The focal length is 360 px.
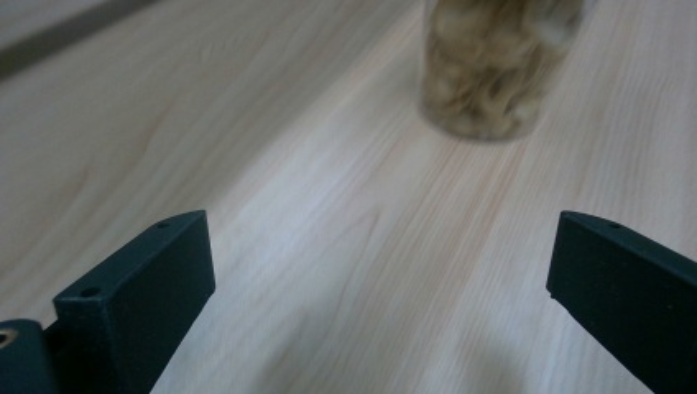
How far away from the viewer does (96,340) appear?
2.25 inches

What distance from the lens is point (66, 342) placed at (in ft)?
0.185

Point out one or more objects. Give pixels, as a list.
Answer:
- jar [495, 68]
